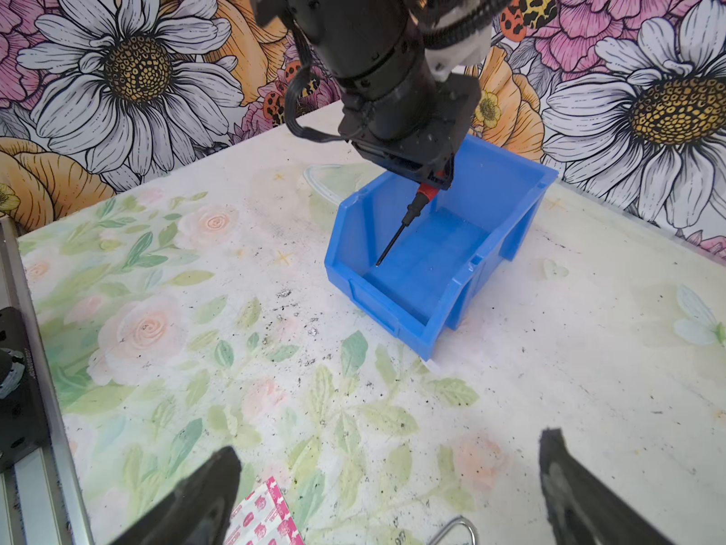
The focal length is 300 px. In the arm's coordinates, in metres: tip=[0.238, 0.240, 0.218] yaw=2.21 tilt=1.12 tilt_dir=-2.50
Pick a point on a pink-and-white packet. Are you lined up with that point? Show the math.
Pink-and-white packet: pixel (259, 523)
Where the gripper would land if it went straight down: (391, 508)
Error right in the picture ≈ -0.112 m
Error up in the picture ≈ -0.008 m
Picture right, in the arm's axes = (cos(yaw), sin(yaw)) = (cos(2.21), sin(2.21)) = (-0.597, 0.803)
Picture up, in the arm's axes = (-sin(yaw), cos(yaw)) = (-0.803, -0.597)
Move = error right × picture right + error up × picture up = -0.112 × (-0.597, 0.803) + (-0.008) × (-0.803, -0.597) = (0.073, -0.085) m
New position = tip + move = (0.238, 0.240) + (0.073, -0.085) = (0.311, 0.155) m
Distance to move = √(0.073² + (-0.085)²) = 0.112 m
Lined up (within 0.02 m)? 0.112 ≥ 0.02, so no
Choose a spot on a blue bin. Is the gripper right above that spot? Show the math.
Blue bin: pixel (468, 231)
Where the gripper would land if it went straight down: (391, 508)
Error right in the picture ≈ 0.119 m
Error up in the picture ≈ 0.314 m
Picture right, in the arm's axes = (cos(yaw), sin(yaw)) = (cos(2.21), sin(2.21)) = (-0.597, 0.803)
Picture up, in the arm's axes = (-sin(yaw), cos(yaw)) = (-0.803, -0.597)
Move = error right × picture right + error up × picture up = 0.119 × (-0.597, 0.803) + 0.314 × (-0.803, -0.597) = (-0.323, -0.092) m
New position = tip + move = (0.238, 0.240) + (-0.323, -0.092) = (-0.085, 0.148) m
Distance to move = √((-0.323)² + (-0.092)²) = 0.336 m
Lined up (within 0.02 m)? 0.336 ≥ 0.02, so no
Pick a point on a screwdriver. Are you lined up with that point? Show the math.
Screwdriver: pixel (417, 205)
Where the gripper would land if it went straight down: (391, 508)
Error right in the picture ≈ 0.031 m
Error up in the picture ≈ 0.231 m
Picture right, in the arm's axes = (cos(yaw), sin(yaw)) = (cos(2.21), sin(2.21)) = (-0.597, 0.803)
Picture up, in the arm's axes = (-sin(yaw), cos(yaw)) = (-0.803, -0.597)
Move = error right × picture right + error up × picture up = 0.031 × (-0.597, 0.803) + 0.231 × (-0.803, -0.597) = (-0.204, -0.113) m
New position = tip + move = (0.238, 0.240) + (-0.204, -0.113) = (0.034, 0.127) m
Distance to move = √((-0.204)² + (-0.113)²) = 0.233 m
Lined up (within 0.02 m)? 0.233 ≥ 0.02, so no
